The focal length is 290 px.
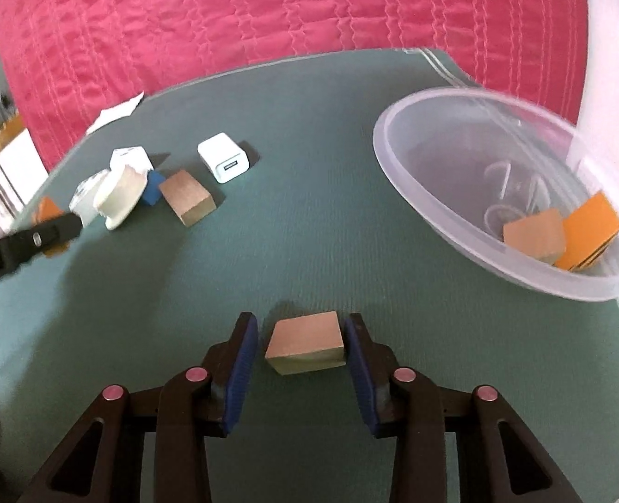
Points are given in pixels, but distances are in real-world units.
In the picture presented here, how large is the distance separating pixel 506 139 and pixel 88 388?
1.261 ft

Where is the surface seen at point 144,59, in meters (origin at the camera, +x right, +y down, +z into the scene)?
(-0.373, -0.439, 0.462)

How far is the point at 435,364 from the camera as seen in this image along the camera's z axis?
113mm

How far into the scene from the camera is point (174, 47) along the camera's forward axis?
0.453 m

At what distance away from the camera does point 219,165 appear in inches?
8.14

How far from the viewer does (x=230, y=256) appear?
17.0cm

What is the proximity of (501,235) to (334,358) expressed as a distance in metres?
0.125

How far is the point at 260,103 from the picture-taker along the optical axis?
1.058 feet

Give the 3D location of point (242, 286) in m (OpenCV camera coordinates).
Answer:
(-0.037, 0.020, 0.156)

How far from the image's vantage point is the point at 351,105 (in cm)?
28.1

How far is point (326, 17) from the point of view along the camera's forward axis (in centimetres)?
41.9

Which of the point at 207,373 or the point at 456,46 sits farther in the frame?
the point at 456,46

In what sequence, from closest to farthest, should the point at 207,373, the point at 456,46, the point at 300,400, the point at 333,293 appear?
the point at 207,373, the point at 300,400, the point at 333,293, the point at 456,46

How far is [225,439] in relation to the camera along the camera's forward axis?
0.103m

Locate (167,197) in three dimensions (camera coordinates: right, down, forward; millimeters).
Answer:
(-110, -42, 200)

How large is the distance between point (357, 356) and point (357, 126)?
0.723 feet

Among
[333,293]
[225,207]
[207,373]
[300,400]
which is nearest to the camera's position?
[207,373]

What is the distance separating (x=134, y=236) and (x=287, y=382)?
0.558ft

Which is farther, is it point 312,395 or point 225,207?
point 225,207

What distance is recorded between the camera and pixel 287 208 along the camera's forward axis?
0.189 m

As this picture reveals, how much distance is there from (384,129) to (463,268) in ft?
0.339

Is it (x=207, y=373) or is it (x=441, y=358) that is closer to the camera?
(x=207, y=373)

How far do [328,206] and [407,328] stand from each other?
9.4 cm
